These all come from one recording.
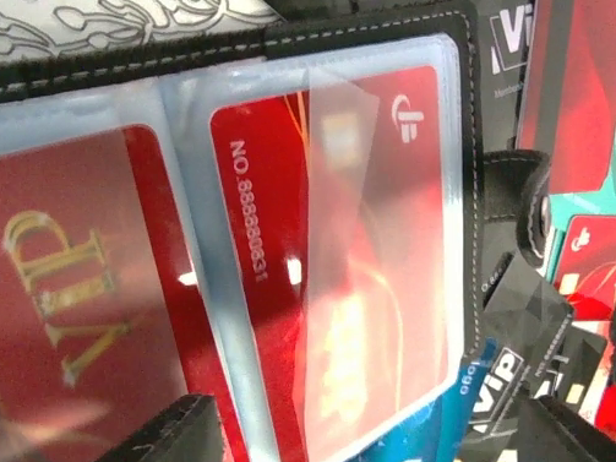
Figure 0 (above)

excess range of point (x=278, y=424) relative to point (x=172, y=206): 2.4 cm
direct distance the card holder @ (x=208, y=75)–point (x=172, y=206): 2.3 cm
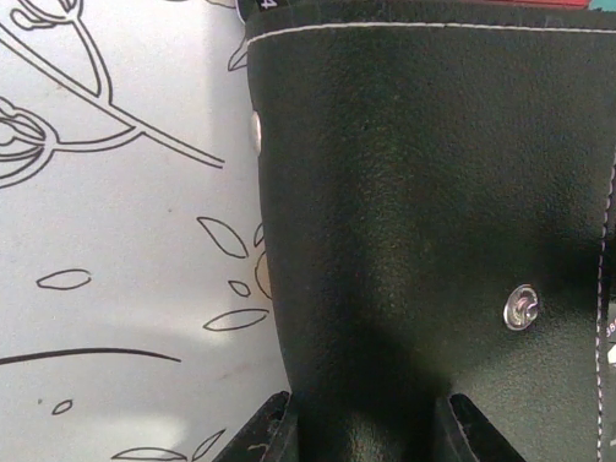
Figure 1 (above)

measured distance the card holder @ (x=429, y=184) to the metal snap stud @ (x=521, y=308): 3.4 cm
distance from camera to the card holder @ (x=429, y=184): 7.8 cm
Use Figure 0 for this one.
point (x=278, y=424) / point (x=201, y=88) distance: 7.1 cm
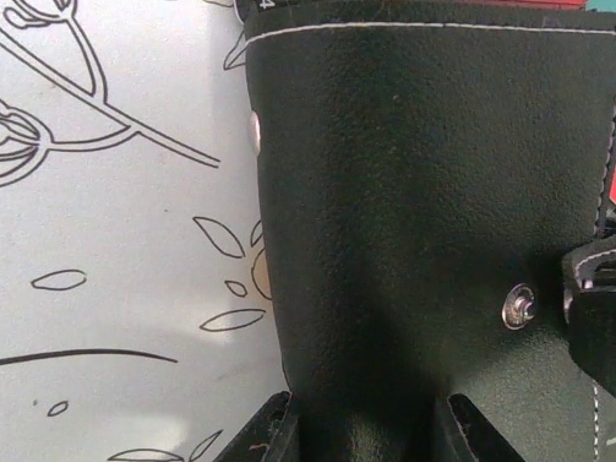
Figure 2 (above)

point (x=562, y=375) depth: 10.5 cm
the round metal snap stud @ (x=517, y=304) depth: 9.3 cm
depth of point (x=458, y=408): 8.2 cm
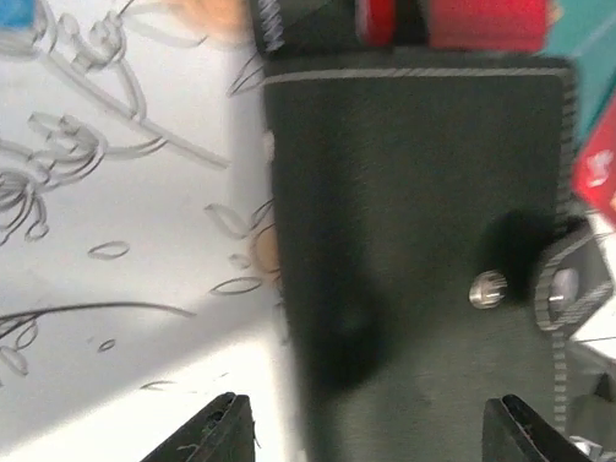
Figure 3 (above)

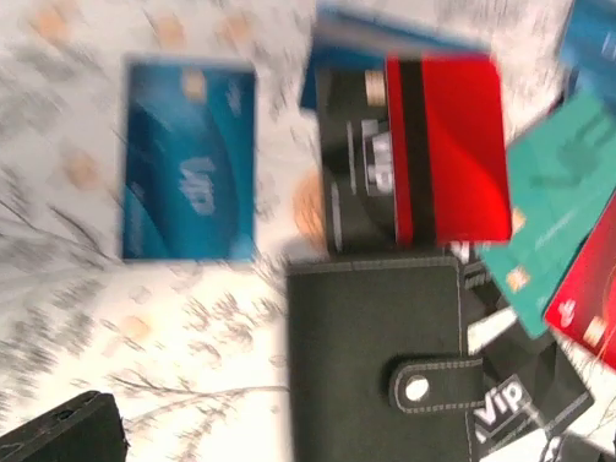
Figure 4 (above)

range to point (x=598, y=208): 24.0 cm
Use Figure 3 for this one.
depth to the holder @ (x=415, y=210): 11.0 cm
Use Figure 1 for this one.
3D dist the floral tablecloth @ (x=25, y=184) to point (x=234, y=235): 3.1 cm
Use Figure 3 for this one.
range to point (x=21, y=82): 10.0 cm
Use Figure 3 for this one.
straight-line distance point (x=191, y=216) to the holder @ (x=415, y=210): 4.7 cm
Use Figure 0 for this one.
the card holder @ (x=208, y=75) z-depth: 9.2 cm
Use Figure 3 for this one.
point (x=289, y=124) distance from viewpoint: 10.1 cm
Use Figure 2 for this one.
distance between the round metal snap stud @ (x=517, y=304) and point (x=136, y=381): 6.6 cm
